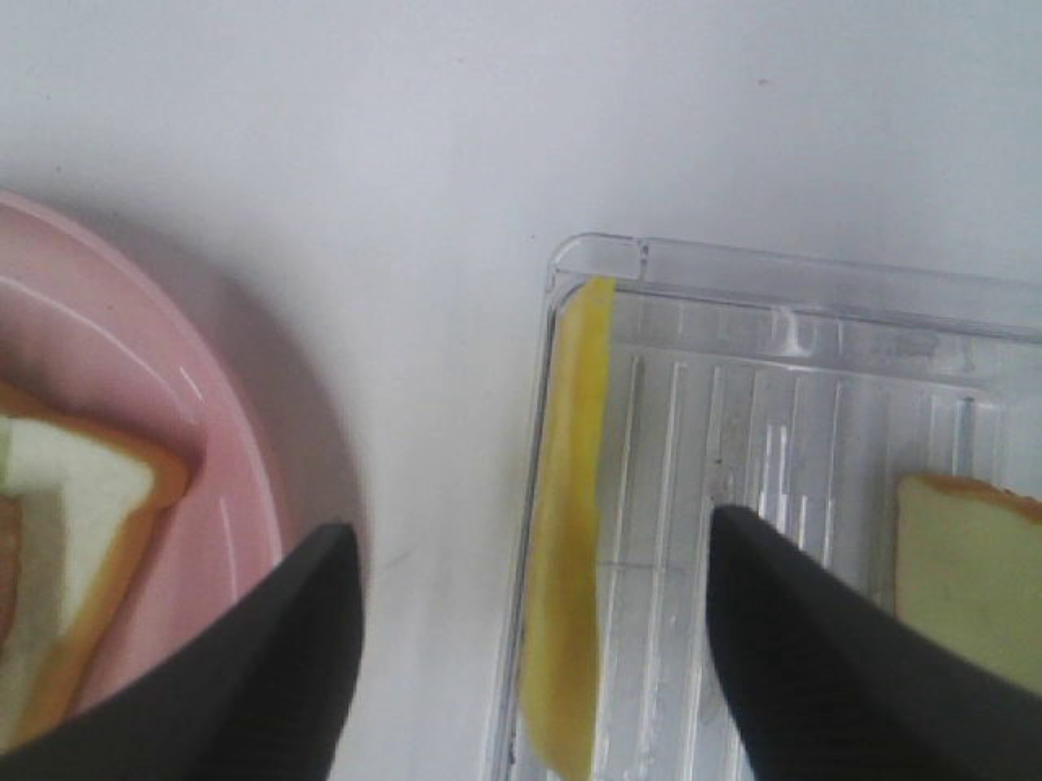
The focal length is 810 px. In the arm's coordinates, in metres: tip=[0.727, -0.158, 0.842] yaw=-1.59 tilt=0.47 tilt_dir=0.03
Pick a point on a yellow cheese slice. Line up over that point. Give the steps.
Yellow cheese slice: at (569, 537)
Spot straight below the gripper: (522, 546)
Offset right in the picture ≈ 0.009 m
Offset up in the picture ≈ 0.002 m
Picture right, in the arm's axes = (cos(yaw), sin(yaw)) = (cos(-1.59), sin(-1.59)) = (-0.019, -1.000)
Picture up, in the arm's axes = (-sin(yaw), cos(yaw)) = (1.000, -0.019)
Move = offset right × picture right + offset up × picture up = 0.009 × (-0.019, -1.000) + 0.002 × (1.000, -0.019) = (0.002, -0.009) m
New position = tip + move = (0.727, -0.158) + (0.002, -0.009) = (0.729, -0.167) m
Distance to move = √(0.002² + (-0.009)²) = 0.009 m
Lined up before the move (within 0.02 m)? 0.009 < 0.02, so yes
